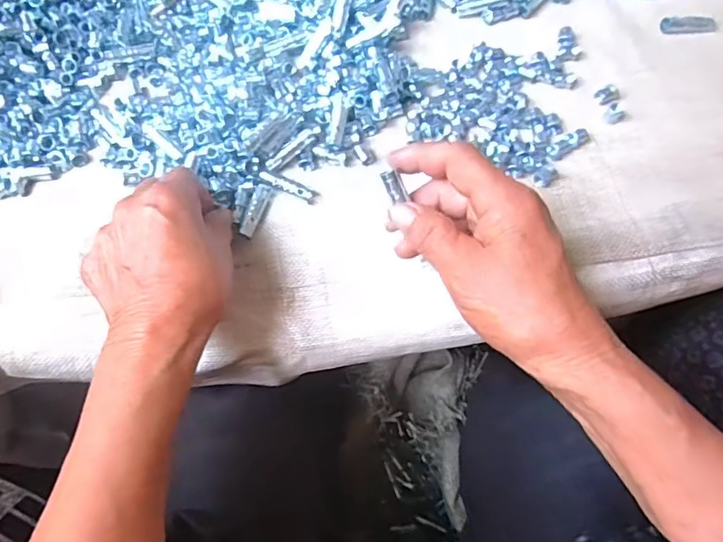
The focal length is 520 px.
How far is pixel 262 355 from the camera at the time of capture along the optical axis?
33.0cm

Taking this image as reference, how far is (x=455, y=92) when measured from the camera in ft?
1.29

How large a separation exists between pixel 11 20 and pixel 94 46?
0.06 meters

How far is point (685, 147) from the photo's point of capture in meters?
0.40

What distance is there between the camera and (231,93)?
1.189 ft

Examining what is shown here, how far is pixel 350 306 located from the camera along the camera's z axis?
0.33m

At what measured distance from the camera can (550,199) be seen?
0.37m

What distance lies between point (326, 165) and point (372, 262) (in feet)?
0.26

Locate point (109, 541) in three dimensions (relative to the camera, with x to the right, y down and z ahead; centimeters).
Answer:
(-10.2, 10.9, 20.1)

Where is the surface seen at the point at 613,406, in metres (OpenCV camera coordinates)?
(0.113, 0.062, 0.260)

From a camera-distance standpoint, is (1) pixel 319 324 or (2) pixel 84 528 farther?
(1) pixel 319 324

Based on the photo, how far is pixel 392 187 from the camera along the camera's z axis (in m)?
0.30

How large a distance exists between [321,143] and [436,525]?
16.72 inches

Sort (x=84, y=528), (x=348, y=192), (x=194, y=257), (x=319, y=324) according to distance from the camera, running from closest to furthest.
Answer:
(x=84, y=528)
(x=194, y=257)
(x=319, y=324)
(x=348, y=192)

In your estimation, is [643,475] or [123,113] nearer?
[643,475]

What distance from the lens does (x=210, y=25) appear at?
0.41 meters

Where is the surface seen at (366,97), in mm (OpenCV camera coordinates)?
(2, -127, 381)

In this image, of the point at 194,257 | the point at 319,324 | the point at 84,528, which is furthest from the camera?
the point at 319,324

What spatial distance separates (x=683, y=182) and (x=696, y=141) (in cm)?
3.9

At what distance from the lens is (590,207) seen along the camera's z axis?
373 mm

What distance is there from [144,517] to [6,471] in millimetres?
136

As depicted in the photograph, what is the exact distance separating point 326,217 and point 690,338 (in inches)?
10.77

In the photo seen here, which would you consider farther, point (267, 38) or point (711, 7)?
point (711, 7)
